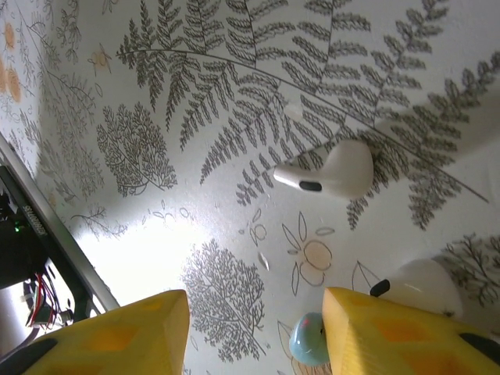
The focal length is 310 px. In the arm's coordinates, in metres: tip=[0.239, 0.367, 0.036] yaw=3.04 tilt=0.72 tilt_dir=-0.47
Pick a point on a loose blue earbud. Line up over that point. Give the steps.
Loose blue earbud: pixel (307, 341)
Where the gripper would land: (296, 274)
Error right in the image ≈ 0.009 m
Error up in the image ≈ -0.019 m
Image right, in the arm's axes = (cos(yaw), sin(yaw)) = (cos(3.04), sin(3.04)) = (-0.995, 0.101)
Image up, in the arm's axes = (-sin(yaw), cos(yaw)) = (-0.101, -0.995)
Move = error right * image right + error up * image up = 0.009 * (-0.995, 0.101) + (-0.019) * (-0.101, -0.995) = (-0.007, 0.020) m
New position = tip + move = (0.239, 0.367) + (-0.007, 0.020) = (0.232, 0.387) m
Distance to move = sqrt((-0.007)^2 + 0.020^2) = 0.021 m
Lined up before moving (within 0.02 m)? 0.021 >= 0.02, so no
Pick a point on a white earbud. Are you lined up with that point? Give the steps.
White earbud: pixel (332, 170)
Where the gripper would land: (296, 274)
Error right in the image ≈ 0.019 m
Error up in the image ≈ 0.041 m
Image right, in the arm's axes = (cos(yaw), sin(yaw)) = (cos(3.04), sin(3.04)) = (-0.995, 0.101)
Image up, in the arm's axes = (-sin(yaw), cos(yaw)) = (-0.101, -0.995)
Move = error right * image right + error up * image up = 0.019 * (-0.995, 0.101) + 0.041 * (-0.101, -0.995) = (-0.023, -0.039) m
New position = tip + move = (0.239, 0.367) + (-0.023, -0.039) = (0.216, 0.328) m
Distance to move = sqrt((-0.023)^2 + (-0.039)^2) = 0.045 m
Lined up (within 0.02 m)? 0.045 >= 0.02, so no
